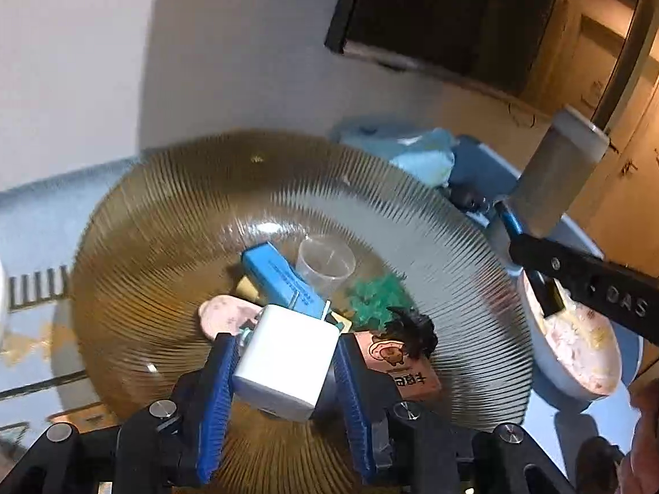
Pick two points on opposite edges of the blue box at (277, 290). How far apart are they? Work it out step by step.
Physical span ≈ 2.8 cm
Opposite edges: (265, 302), (296, 273)
Span in pixels = √((296 - 265)² + (302 - 273)²) = 42 px
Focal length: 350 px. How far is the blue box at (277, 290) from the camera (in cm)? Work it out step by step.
Depth = focal length · physical span / span in pixels = 350 · 2.8 / 42 = 23.3 cm
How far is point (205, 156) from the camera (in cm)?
23.4
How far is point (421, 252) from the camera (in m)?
0.268
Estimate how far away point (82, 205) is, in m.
0.254
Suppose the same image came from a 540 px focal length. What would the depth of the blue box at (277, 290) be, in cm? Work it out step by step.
Depth = focal length · physical span / span in pixels = 540 · 2.8 / 42 = 36.0 cm
